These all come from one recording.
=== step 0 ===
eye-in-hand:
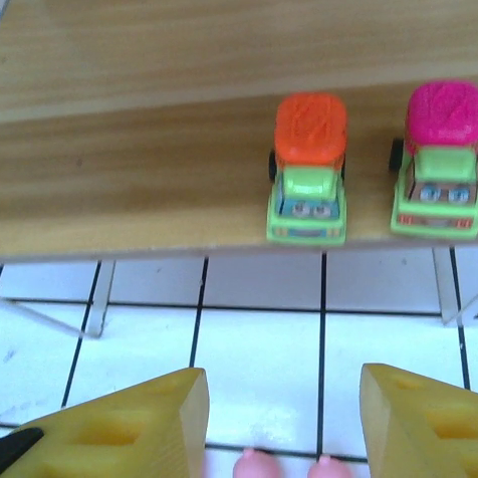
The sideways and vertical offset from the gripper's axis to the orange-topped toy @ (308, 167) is 10mm to the right and 35mm up.
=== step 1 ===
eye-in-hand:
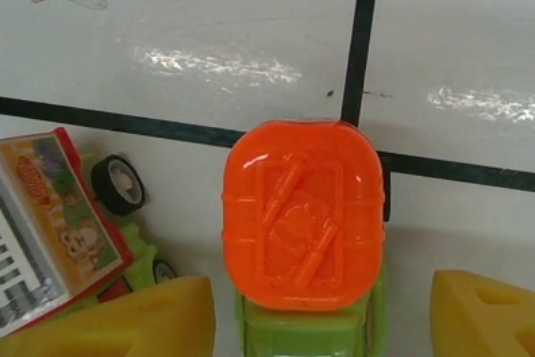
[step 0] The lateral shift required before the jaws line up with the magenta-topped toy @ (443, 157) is 53mm to the right.
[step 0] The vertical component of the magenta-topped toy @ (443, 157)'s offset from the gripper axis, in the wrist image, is 40mm up.
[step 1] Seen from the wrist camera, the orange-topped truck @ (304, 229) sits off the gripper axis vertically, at 21mm up.
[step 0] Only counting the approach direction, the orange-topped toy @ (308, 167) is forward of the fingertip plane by 64mm.
